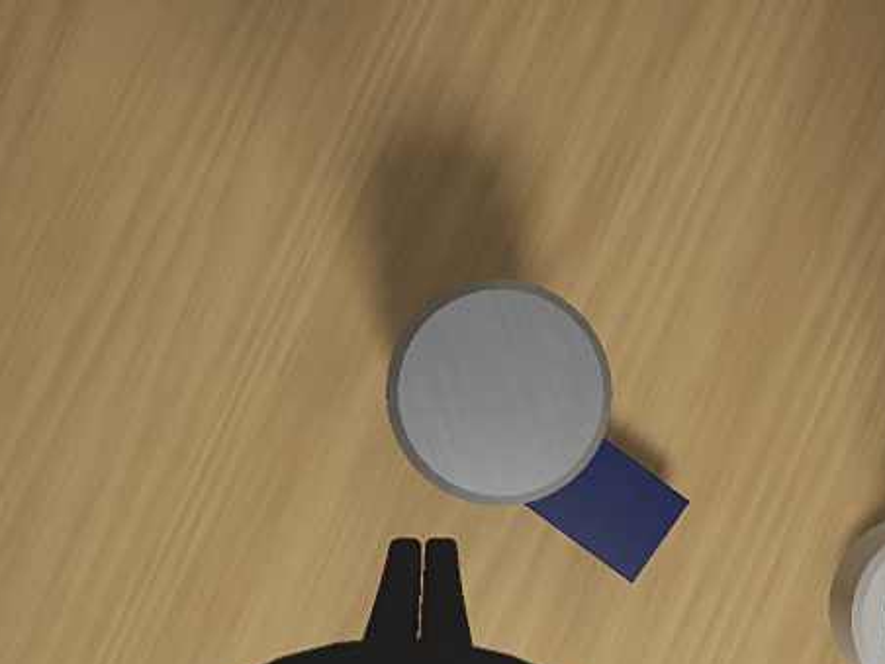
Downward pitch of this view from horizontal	86°
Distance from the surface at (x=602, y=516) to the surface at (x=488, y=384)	12.1 centimeters
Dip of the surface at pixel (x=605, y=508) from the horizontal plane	0°
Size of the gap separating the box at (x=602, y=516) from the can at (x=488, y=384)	0.8 centimeters
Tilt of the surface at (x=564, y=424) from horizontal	0°
